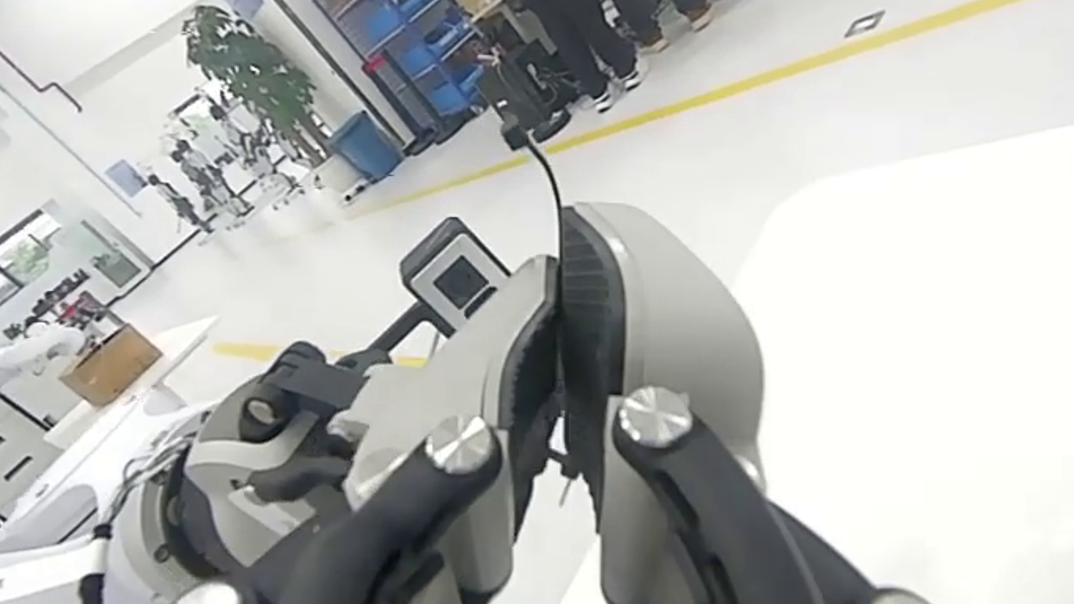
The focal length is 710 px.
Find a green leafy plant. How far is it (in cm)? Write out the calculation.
Position in the image: (247, 63)
Edge pixels: (188, 18), (322, 128)
Size in the image = sqrt((322 - 188)^2 + (128 - 18)^2) = 173 px
Real size: about 129.7 cm
Depth = focal length * real size / size in the image = 710 * 129.7 / 173 = 532.3 cm
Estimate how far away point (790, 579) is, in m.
0.067
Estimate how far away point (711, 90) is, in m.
2.875
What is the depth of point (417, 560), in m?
0.074
